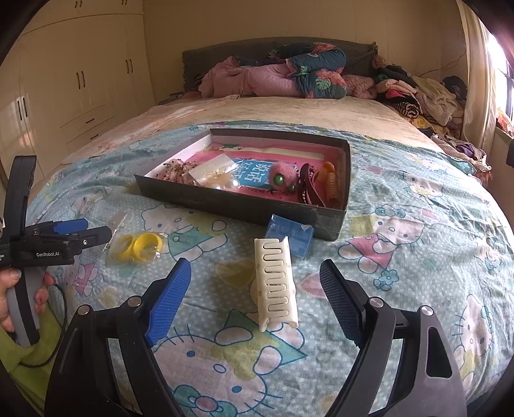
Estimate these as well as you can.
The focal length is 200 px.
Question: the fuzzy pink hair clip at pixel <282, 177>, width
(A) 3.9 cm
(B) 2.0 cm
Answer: (A)

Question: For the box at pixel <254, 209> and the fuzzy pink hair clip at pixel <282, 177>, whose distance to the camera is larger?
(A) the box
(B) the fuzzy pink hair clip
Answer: (B)

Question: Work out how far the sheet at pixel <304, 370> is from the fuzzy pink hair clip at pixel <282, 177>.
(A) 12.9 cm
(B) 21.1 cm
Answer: (B)

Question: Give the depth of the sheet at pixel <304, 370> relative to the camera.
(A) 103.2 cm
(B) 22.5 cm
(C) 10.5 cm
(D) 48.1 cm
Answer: (C)

